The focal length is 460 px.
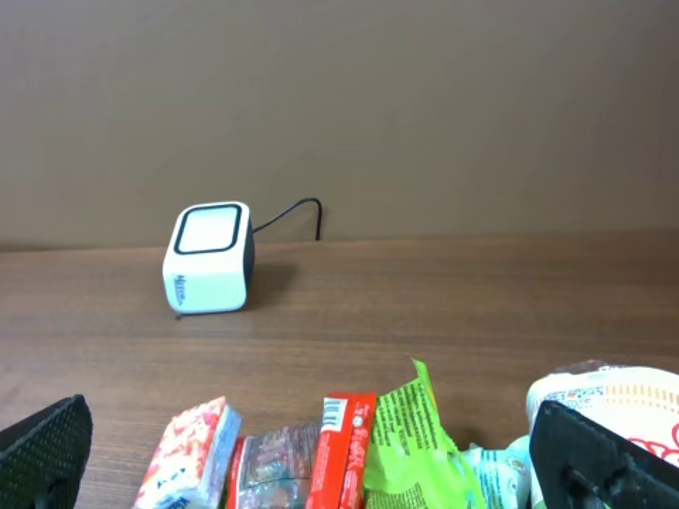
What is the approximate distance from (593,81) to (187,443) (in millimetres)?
551

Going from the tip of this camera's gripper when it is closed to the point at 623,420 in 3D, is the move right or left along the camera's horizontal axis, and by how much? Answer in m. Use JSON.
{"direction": "right", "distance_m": 0.138}

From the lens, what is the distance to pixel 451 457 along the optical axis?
0.850 feet

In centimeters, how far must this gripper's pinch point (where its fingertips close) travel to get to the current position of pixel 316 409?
27.6

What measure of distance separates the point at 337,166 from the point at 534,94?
0.25 metres

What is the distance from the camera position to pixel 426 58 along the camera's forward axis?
535 millimetres

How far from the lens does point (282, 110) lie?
1.903ft

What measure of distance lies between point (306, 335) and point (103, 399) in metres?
0.19

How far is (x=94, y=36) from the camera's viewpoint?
0.56 metres

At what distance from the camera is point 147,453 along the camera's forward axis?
32.8 centimetres

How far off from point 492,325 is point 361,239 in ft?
0.84

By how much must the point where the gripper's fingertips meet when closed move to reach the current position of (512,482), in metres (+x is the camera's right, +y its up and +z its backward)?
(0.098, -0.087, -0.154)

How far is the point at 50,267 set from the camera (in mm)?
649

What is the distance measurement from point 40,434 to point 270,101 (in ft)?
1.81

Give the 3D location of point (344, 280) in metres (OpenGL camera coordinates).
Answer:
(0.005, -0.031, -0.542)

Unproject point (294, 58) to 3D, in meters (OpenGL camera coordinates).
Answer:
(-0.054, 0.237, -0.549)

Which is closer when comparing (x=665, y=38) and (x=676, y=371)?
(x=676, y=371)

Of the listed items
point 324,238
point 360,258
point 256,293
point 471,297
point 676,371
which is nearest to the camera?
point 676,371

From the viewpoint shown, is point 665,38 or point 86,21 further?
point 86,21

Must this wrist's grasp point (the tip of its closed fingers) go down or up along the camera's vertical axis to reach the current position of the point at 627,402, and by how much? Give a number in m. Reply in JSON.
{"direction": "down", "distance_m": 0.036}

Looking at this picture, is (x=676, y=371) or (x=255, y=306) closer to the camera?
(x=676, y=371)

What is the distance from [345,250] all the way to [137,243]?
1.093ft

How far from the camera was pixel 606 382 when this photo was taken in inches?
9.49

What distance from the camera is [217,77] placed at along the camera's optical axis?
0.57 meters

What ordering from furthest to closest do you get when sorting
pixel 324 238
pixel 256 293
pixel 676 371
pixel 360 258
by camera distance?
pixel 324 238 → pixel 360 258 → pixel 256 293 → pixel 676 371

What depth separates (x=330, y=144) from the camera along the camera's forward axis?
1.949ft

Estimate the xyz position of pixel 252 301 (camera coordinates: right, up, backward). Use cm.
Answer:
(-9.9, -5.3, -51.5)
